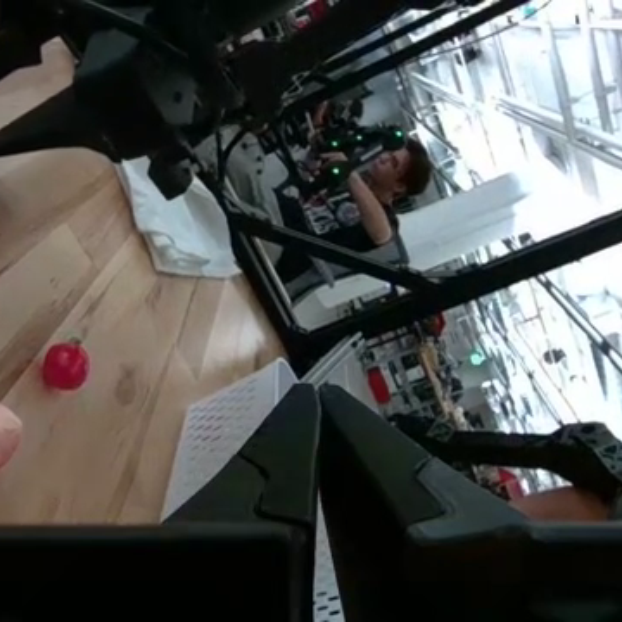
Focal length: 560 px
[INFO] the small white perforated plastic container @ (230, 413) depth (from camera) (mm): 409
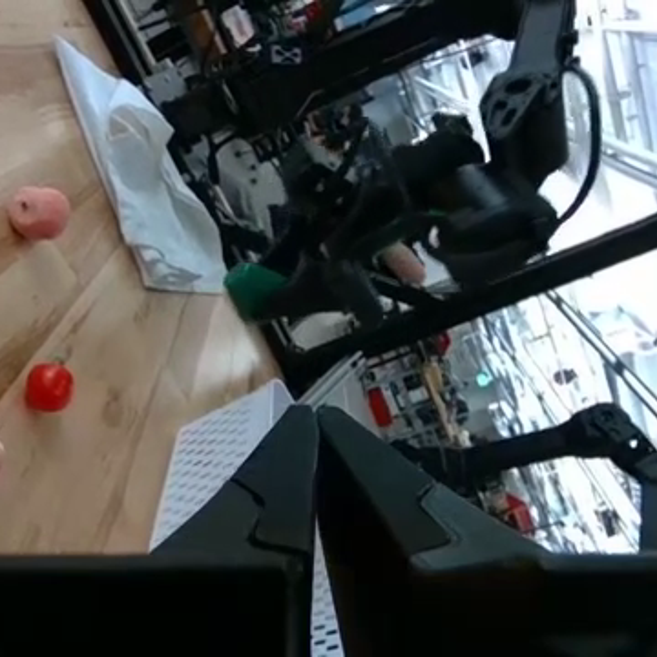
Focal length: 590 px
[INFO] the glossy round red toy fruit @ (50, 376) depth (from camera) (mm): 304
